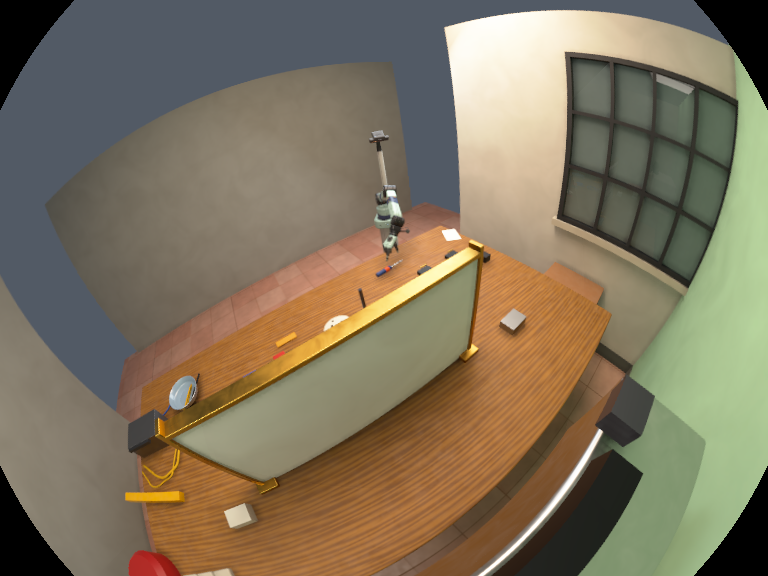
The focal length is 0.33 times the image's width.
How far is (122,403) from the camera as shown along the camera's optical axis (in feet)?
5.868

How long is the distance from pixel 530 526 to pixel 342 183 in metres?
3.790

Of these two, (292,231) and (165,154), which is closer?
(165,154)

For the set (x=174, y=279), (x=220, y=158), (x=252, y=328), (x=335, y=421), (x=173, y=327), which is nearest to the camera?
(x=335, y=421)

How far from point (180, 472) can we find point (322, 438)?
34.58 inches

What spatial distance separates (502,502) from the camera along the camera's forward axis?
1.048 m

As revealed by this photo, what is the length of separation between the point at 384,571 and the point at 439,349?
1.431m

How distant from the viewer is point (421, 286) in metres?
0.713

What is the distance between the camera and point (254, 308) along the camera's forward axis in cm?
287.7

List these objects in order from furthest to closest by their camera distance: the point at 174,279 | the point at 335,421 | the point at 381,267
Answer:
the point at 174,279
the point at 381,267
the point at 335,421

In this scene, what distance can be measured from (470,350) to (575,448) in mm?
824

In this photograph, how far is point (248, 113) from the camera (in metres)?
2.214

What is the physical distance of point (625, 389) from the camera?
9.36 inches

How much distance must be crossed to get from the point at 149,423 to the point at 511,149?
9.877 feet

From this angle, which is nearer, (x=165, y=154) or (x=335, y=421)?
(x=335, y=421)

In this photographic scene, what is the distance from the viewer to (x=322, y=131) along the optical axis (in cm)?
286.3

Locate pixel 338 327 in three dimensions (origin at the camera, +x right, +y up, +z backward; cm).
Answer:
(-11.6, -10.1, -63.8)

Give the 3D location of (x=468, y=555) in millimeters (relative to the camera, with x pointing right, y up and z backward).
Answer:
(146, -462, -246)

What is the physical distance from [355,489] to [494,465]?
1.720 ft

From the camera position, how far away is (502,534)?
23.8 cm

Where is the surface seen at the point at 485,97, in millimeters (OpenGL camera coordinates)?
(801, 1503, -1506)

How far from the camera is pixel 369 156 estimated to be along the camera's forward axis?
3435 mm

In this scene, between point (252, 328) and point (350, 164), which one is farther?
point (350, 164)
